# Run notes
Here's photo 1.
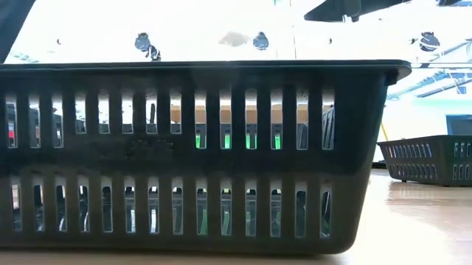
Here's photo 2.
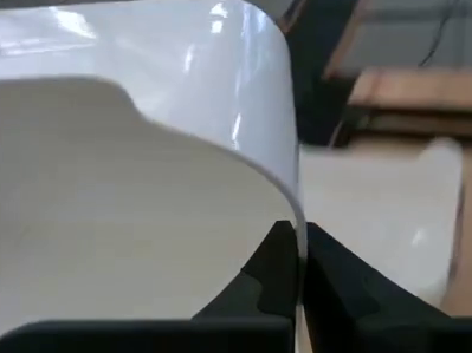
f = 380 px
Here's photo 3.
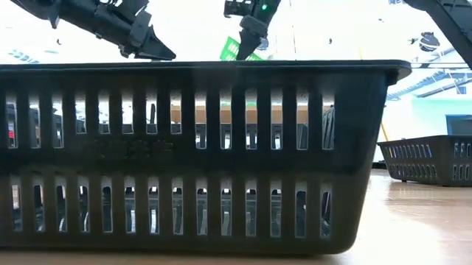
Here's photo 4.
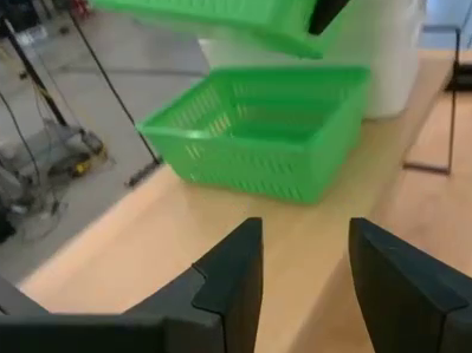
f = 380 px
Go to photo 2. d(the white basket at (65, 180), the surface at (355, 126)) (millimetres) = 604
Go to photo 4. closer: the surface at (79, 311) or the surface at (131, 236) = surface at (79, 311)
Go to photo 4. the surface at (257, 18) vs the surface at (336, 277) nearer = surface at (257, 18)
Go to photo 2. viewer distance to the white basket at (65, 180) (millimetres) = 163
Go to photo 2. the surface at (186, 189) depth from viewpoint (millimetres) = 159
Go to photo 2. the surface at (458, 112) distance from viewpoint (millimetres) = 603
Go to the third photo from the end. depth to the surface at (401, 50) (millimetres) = 2125
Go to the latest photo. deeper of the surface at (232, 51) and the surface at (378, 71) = surface at (232, 51)
